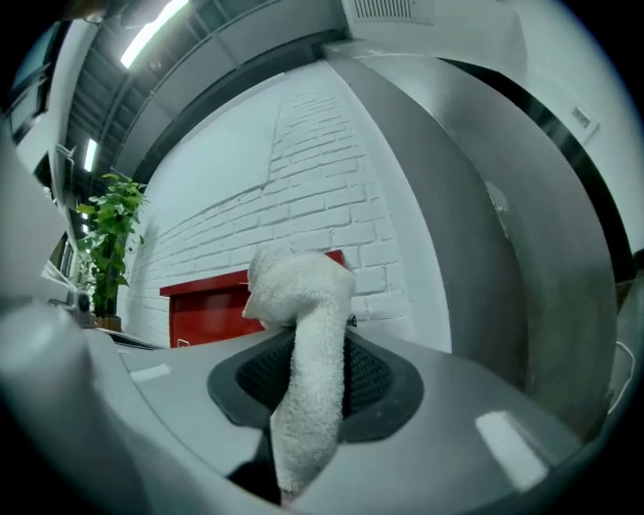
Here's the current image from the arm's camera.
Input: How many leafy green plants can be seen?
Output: There is one leafy green plant.
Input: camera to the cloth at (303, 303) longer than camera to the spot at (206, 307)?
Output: No.
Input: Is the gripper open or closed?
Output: Closed, or nearly so
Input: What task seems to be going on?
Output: Picking up or moving a white cloth
